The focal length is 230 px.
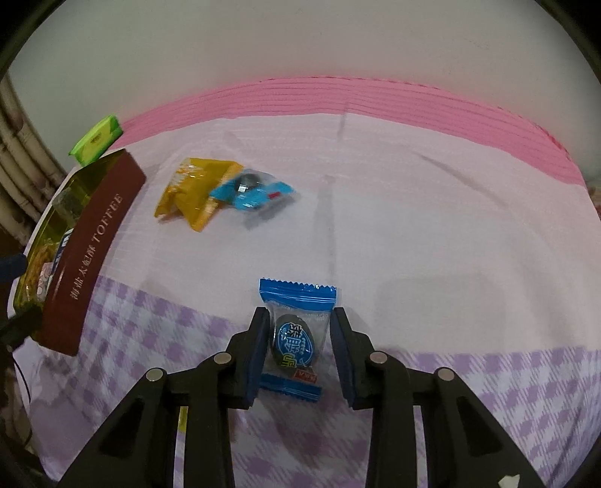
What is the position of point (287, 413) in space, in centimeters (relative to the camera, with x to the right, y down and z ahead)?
(-0.5, 7.3, 9.0)

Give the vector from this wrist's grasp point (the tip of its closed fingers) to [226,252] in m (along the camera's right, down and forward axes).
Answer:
(-0.044, -0.038, 0.005)

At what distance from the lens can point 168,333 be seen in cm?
11.1

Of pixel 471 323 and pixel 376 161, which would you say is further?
pixel 376 161

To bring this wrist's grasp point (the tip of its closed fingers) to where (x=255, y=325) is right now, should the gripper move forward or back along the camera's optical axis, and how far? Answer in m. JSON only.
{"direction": "back", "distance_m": 0.030}

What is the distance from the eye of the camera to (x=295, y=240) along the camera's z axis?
0.433 feet

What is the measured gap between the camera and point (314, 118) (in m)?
0.190

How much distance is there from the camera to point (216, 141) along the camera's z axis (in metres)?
0.195

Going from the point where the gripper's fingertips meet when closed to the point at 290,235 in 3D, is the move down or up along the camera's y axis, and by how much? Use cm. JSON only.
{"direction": "up", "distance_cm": 4.8}

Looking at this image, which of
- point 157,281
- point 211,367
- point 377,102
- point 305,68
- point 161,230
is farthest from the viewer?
point 305,68

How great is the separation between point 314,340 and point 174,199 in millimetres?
146

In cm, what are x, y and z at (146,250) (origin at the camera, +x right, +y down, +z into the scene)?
(-11.2, -0.4, 14.6)

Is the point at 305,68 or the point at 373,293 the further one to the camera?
the point at 305,68

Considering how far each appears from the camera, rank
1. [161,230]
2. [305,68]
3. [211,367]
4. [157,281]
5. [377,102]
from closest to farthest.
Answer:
[211,367], [157,281], [161,230], [377,102], [305,68]

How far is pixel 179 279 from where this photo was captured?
129 mm

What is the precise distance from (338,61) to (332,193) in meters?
0.264

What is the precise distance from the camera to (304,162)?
0.531 feet

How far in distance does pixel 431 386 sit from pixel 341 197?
0.118 meters

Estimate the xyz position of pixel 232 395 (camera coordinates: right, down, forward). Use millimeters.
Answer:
(-21, 45, 63)

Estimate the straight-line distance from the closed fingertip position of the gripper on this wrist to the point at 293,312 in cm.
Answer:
2.1

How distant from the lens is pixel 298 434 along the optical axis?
0.276ft

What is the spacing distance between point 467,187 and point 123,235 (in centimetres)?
28.3

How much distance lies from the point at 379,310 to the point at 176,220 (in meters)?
0.150

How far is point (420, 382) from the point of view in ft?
0.210

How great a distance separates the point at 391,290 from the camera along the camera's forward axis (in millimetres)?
110

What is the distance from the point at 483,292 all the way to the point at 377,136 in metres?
0.146

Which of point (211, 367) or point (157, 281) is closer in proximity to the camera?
point (211, 367)
